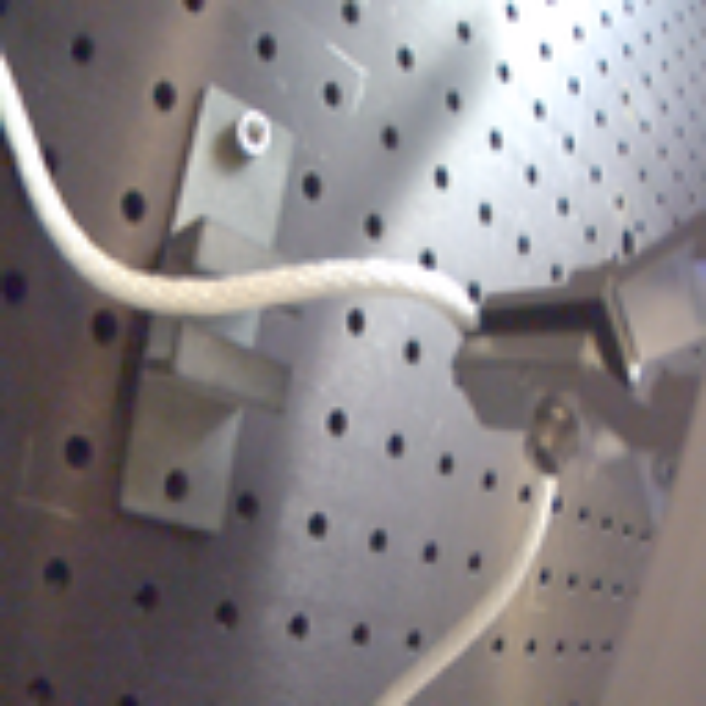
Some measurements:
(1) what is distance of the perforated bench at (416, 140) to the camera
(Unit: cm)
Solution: The camera is 19.6 centimetres from the perforated bench at (416, 140).
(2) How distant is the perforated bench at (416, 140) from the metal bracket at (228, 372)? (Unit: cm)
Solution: Roughly 10.4 centimetres.
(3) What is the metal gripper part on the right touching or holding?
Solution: A pale cord
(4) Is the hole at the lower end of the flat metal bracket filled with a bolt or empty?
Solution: Empty
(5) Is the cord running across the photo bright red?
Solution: No, the cord is white or cream-coloured.
